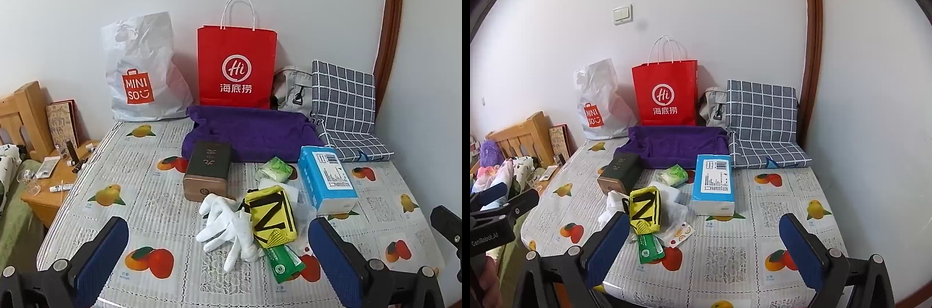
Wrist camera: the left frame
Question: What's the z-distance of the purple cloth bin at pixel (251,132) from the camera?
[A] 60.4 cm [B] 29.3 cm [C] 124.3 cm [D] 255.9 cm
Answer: [A]

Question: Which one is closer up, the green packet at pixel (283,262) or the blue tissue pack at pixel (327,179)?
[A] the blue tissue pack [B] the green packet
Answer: [B]

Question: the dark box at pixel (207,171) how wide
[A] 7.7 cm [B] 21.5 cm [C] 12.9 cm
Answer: [A]

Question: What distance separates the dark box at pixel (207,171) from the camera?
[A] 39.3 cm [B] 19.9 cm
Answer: [A]

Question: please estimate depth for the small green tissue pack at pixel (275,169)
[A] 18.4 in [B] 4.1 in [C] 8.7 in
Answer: [A]

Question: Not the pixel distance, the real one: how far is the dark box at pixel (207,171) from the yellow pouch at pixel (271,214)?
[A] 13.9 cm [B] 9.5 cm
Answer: [A]

